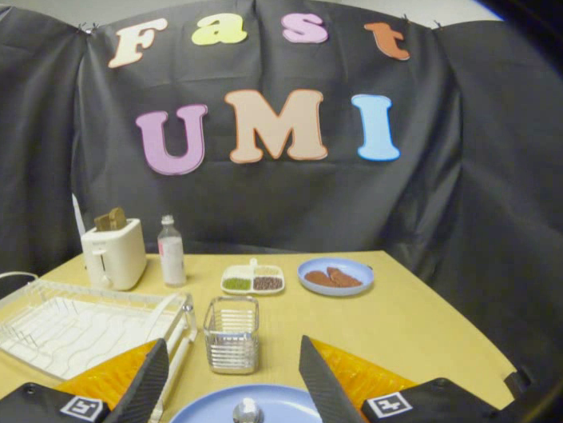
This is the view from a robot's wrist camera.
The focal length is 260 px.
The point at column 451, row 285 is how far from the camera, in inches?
around 36.2 inches
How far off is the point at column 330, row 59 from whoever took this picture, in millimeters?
around 871 millimeters
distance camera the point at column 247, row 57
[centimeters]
around 84.7 centimeters
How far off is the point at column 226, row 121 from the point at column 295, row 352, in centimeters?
around 84.1 centimeters
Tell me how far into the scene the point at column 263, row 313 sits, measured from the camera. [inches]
around 19.9 inches
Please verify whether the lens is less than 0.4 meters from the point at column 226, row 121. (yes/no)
no
